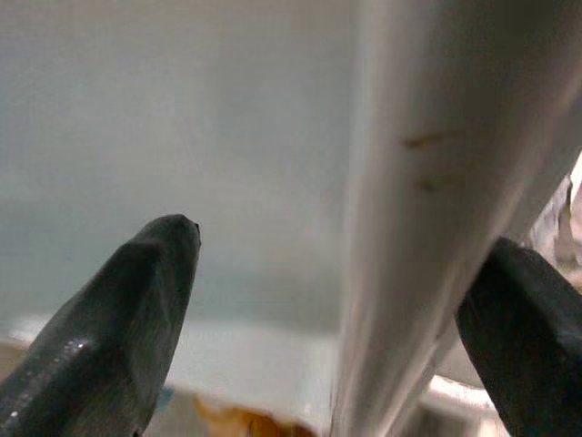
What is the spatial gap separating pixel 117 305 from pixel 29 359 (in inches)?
0.53

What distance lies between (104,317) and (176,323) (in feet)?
0.091

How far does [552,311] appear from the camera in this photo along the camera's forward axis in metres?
0.064

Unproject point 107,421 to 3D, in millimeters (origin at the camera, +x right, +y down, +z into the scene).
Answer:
(-29, 33, 59)

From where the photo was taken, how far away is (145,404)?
0.225ft

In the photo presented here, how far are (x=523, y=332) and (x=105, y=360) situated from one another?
74mm

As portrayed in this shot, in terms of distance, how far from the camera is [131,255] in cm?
6.9

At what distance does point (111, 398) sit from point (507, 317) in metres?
0.074

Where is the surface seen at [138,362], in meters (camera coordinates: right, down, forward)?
(-0.026, 0.026, 0.064)

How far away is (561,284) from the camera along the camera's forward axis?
68 millimetres

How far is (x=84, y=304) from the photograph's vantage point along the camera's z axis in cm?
6.0

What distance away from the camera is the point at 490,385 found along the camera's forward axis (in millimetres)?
77

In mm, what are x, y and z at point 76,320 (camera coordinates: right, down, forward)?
(-34, 17, 58)

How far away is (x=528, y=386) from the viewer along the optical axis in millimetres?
67

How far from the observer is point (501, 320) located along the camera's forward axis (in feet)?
0.243

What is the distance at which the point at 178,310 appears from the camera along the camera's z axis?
8.4 centimetres
